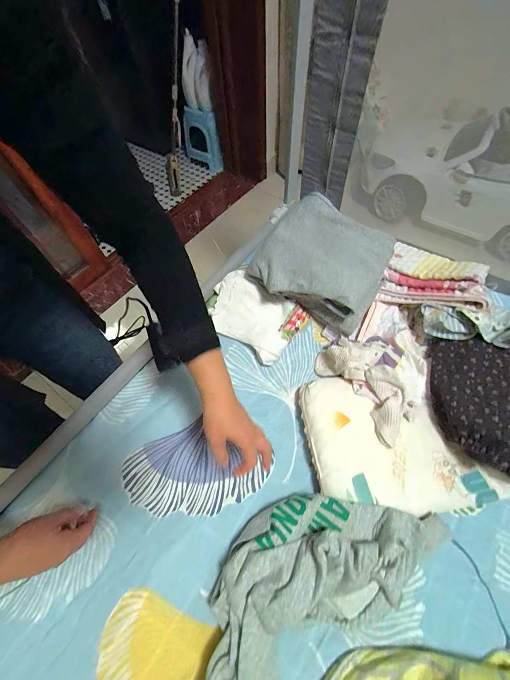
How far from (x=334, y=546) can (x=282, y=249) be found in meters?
0.51

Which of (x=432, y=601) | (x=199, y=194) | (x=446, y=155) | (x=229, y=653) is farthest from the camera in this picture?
(x=199, y=194)

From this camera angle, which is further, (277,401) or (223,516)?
(277,401)

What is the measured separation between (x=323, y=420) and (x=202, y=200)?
1760mm

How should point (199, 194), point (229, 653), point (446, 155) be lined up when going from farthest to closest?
point (199, 194)
point (446, 155)
point (229, 653)

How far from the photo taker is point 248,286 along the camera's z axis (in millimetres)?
620

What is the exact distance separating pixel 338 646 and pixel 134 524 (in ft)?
1.21

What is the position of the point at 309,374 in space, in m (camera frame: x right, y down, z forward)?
(0.120, 0.076, 0.611)

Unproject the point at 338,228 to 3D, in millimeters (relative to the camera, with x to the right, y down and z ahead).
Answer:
(177, -235, 580)

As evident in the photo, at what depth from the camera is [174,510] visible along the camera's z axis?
1.618 feet

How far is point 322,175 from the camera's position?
0.69m

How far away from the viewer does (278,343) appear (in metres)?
0.58

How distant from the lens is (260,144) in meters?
1.60

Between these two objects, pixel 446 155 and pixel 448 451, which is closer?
pixel 448 451

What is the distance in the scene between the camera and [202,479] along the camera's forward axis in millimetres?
514

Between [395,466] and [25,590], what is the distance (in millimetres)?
631

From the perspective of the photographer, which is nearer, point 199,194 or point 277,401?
point 277,401

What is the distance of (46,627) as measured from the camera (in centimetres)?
41.9

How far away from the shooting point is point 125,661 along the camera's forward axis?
405 mm

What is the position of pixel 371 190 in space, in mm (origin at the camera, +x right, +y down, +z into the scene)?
(627, -806, 1485)

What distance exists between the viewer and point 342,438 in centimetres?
49.1

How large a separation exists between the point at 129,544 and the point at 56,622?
132 millimetres

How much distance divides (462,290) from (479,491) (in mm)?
367
